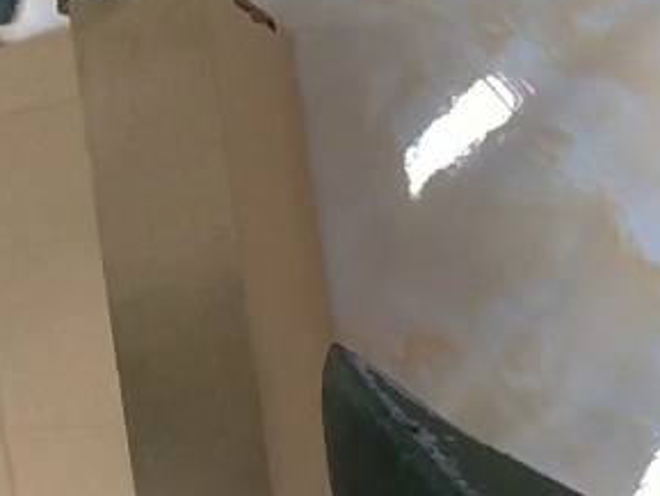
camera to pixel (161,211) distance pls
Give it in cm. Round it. 15 centimeters
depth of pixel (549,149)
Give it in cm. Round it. 22 centimeters
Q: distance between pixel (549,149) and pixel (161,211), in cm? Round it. 10 centimeters
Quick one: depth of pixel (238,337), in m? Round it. 0.15 meters
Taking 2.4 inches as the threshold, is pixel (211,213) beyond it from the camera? yes
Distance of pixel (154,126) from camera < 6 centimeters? no
